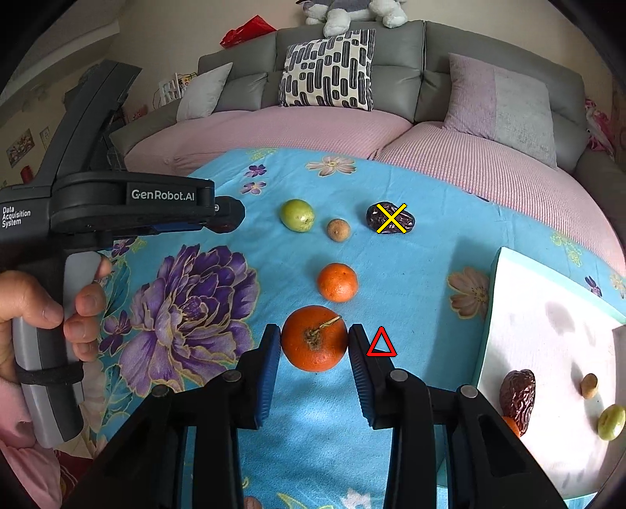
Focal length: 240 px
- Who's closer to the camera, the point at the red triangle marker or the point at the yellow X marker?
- Of the point at the red triangle marker and the point at the yellow X marker, nearest the camera position is the point at the red triangle marker.
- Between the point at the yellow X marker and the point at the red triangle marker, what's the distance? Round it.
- Going straight from the point at the yellow X marker to the point at the red triangle marker covers 14 cm.
